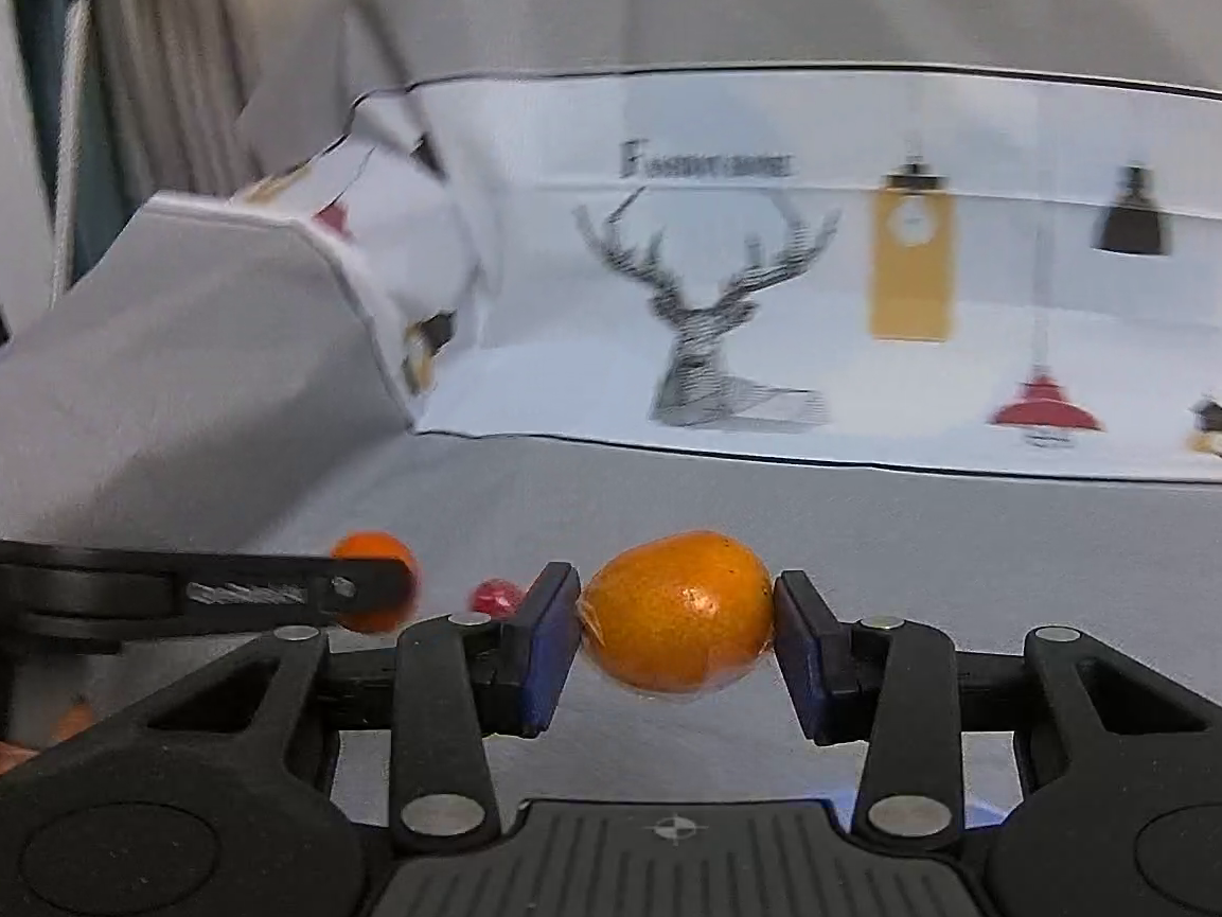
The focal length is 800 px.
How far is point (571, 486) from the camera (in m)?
0.497
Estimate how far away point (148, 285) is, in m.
0.400
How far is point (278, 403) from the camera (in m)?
0.428
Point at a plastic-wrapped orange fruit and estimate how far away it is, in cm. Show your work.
Position in the image: (676, 614)
Edges: (658, 541), (699, 688)
Size in the image = sqrt((699 - 658)^2 + (688 - 541)^2) = 153 px
Actual size: about 2.8 cm
Depth = focal length * actual size / size in the image = 800 * 2.8 / 153 = 14.6 cm
